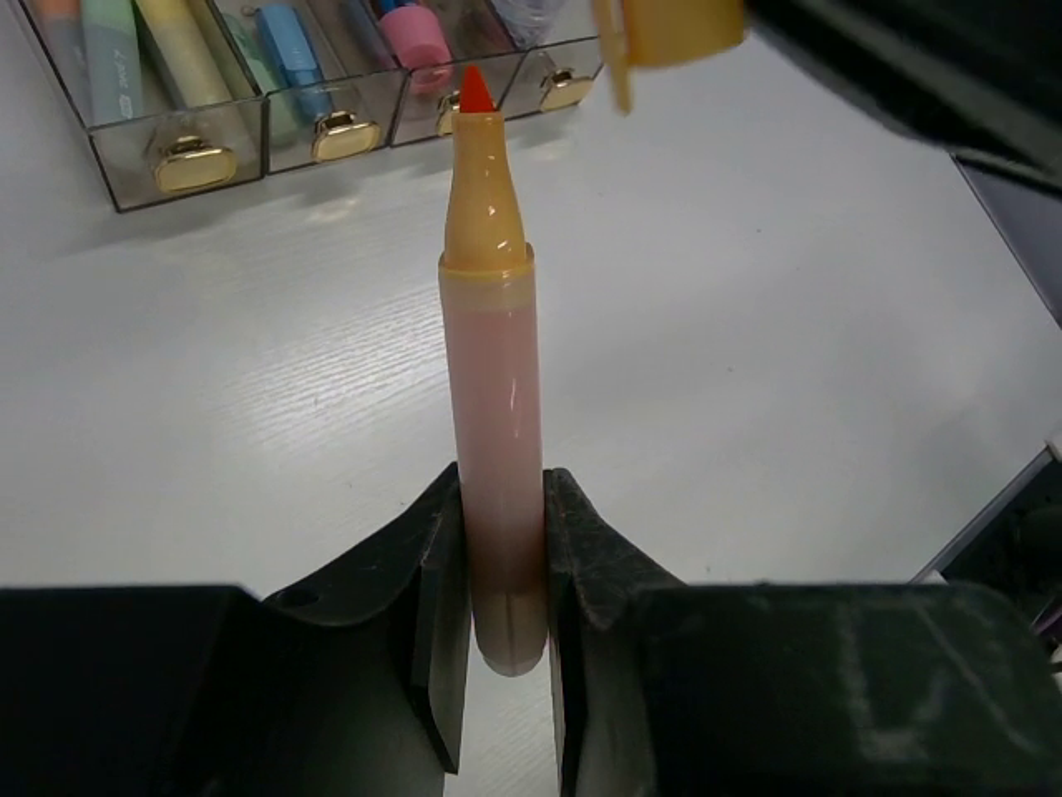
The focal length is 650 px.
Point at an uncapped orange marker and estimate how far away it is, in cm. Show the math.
Location: (493, 366)
Endpoints: (451, 373), (538, 369)
Size in the image = √((538 − 451)² + (373 − 369)²) = 87 px
Actual size ≈ 1.4 cm
Distance from the camera = focal length × actual size ÷ size in the image = 650 × 1.4 ÷ 87 = 10.5 cm
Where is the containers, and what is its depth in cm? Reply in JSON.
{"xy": [125, 158], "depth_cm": 29.4}
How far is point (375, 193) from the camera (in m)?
0.388
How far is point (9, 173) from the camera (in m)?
0.314
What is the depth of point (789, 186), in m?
0.536
